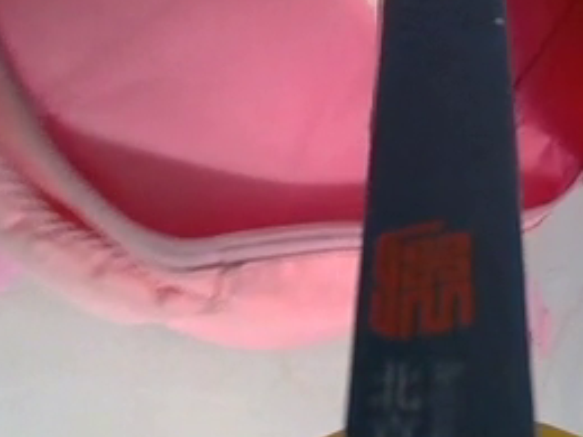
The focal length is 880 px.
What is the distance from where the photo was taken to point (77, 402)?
310mm

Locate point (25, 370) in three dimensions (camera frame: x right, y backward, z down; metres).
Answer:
(-0.082, -0.298, 0.047)

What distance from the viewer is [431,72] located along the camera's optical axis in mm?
73

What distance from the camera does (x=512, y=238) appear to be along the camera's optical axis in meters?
0.063

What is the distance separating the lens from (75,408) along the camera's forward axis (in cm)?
30.9

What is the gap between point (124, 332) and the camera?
1.054 ft

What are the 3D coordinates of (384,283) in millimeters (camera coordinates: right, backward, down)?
(7, -62, 5)

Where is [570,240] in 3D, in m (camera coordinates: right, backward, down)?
(0.171, -0.526, 0.014)

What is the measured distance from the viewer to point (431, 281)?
0.203 feet

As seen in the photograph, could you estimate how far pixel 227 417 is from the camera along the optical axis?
0.352 m

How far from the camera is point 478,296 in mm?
61

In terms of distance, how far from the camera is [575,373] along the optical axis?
528 mm
